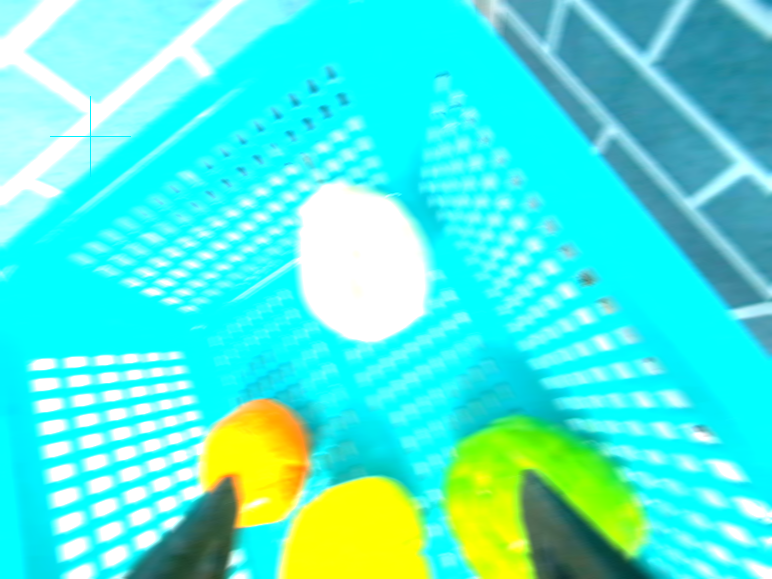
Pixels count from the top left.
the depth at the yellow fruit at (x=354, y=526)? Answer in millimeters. 137
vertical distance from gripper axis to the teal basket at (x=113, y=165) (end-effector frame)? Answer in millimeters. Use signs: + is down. -72
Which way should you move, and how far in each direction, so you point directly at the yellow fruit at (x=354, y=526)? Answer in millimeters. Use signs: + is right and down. -7, 53
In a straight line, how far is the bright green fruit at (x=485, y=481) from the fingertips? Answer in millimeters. 61
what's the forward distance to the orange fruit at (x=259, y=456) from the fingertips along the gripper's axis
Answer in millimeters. 58
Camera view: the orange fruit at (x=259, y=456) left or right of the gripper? left
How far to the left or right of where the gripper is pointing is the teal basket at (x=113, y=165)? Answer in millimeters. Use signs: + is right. -119
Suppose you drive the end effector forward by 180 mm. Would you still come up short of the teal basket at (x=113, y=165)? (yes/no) no
